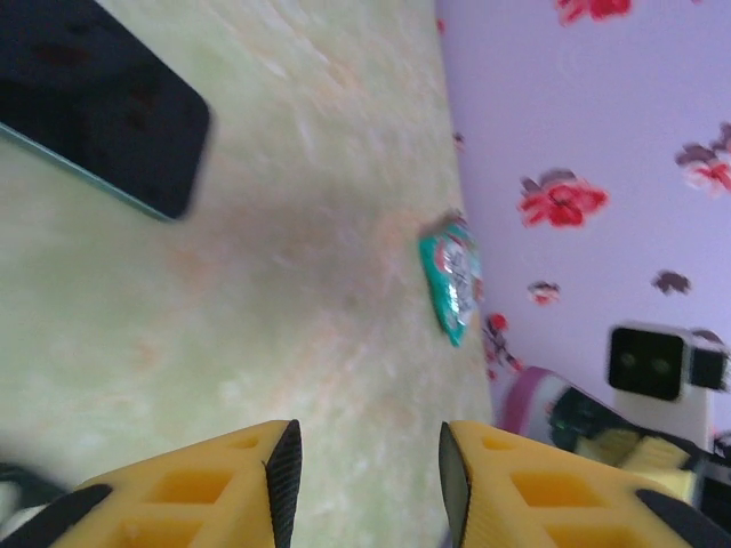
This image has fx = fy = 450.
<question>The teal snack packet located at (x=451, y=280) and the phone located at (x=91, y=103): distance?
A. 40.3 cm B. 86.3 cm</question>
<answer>A</answer>
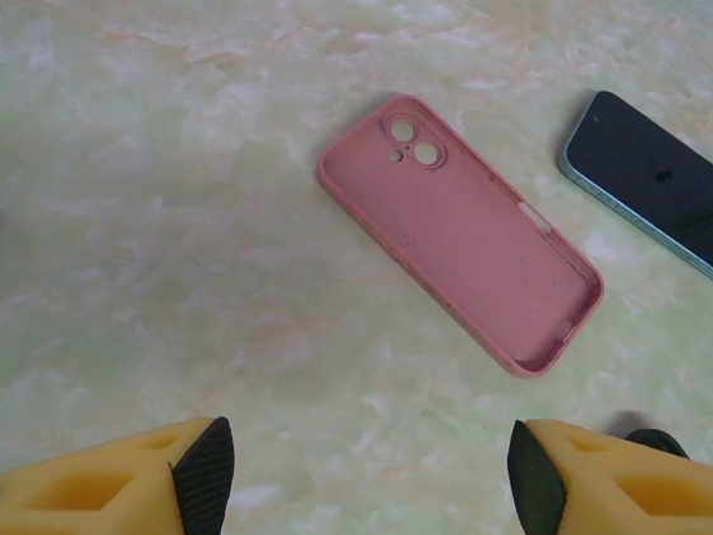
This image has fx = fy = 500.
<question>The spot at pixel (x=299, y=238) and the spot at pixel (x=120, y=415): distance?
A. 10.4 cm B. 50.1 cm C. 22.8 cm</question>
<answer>A</answer>
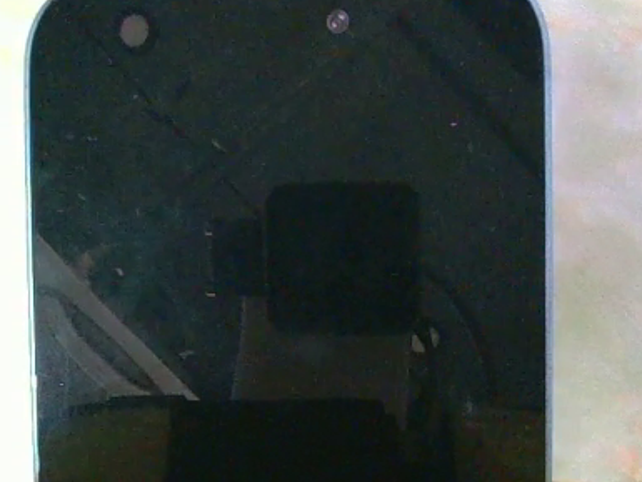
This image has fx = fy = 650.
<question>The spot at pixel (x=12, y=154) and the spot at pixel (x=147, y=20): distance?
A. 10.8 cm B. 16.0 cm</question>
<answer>A</answer>
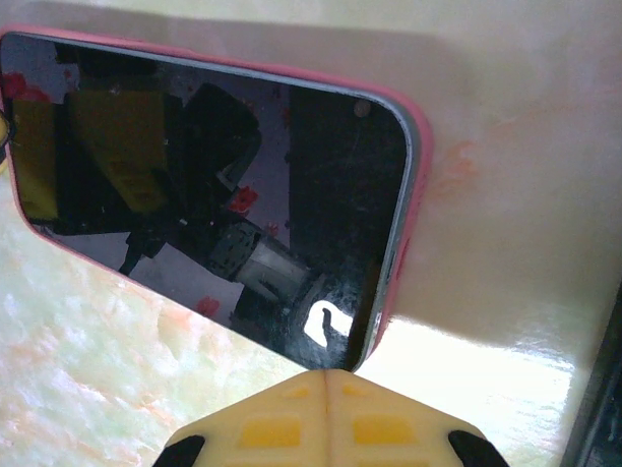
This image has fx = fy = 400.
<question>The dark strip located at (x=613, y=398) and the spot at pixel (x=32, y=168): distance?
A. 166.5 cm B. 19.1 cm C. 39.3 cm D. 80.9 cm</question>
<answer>B</answer>
